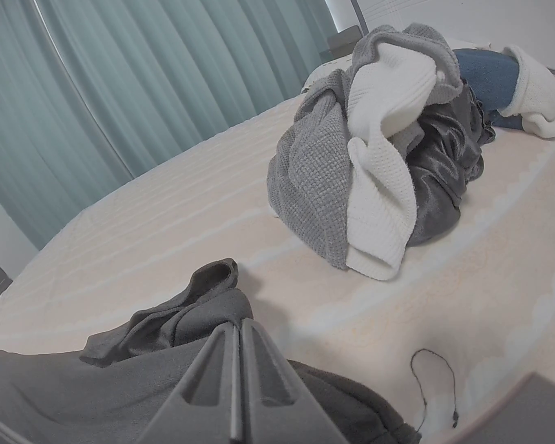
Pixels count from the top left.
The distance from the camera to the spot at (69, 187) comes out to 113.3 centimetres.
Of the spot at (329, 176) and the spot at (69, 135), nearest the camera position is the spot at (329, 176).
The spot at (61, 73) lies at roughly 72.9 centimetres from the camera.
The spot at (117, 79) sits 89.9 centimetres from the camera.
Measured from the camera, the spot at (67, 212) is 122.9 centimetres away.
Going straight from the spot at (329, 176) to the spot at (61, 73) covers 180.4 centimetres.
